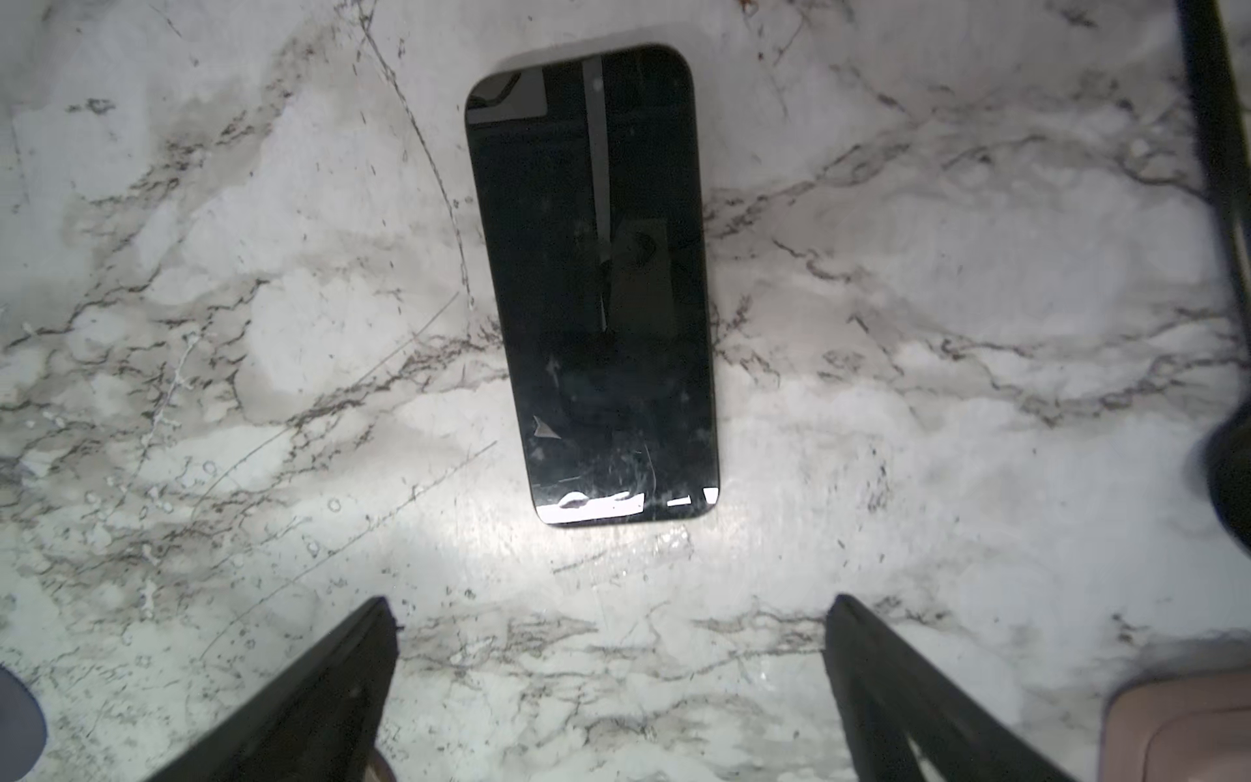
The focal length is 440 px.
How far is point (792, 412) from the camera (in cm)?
15.9
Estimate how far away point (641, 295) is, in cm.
14.5
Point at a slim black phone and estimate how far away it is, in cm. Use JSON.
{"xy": [580, 131], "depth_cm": 13.5}
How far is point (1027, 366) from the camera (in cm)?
15.0
